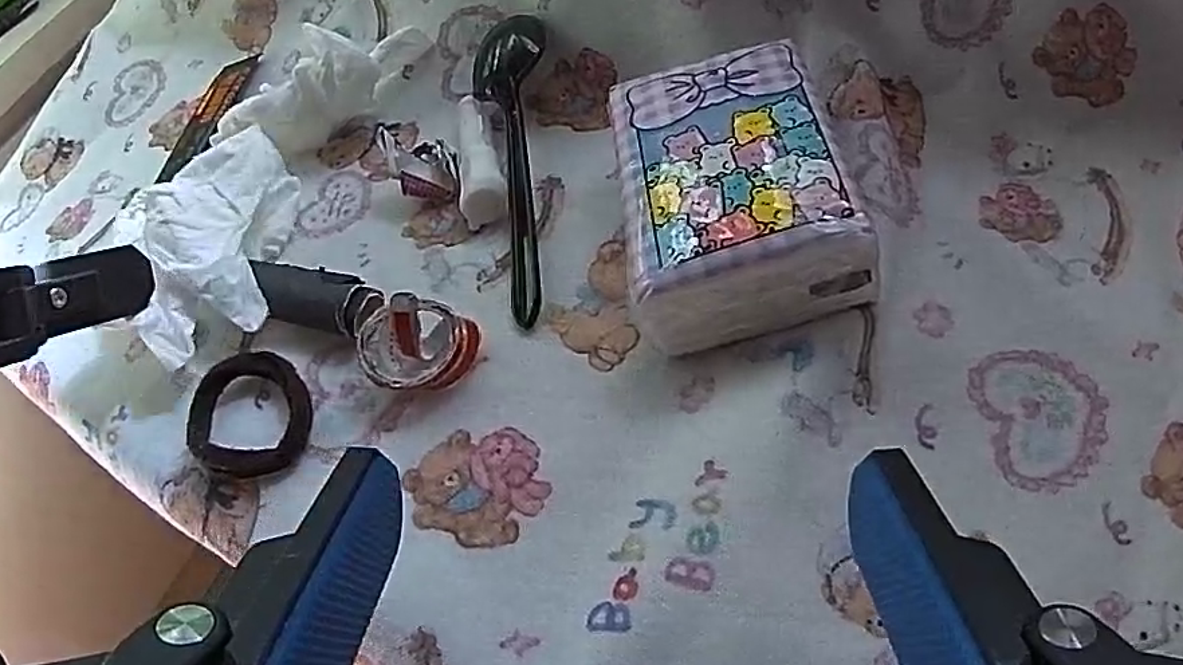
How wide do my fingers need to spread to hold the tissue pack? 5.0 centimetres
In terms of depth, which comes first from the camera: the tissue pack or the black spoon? The tissue pack
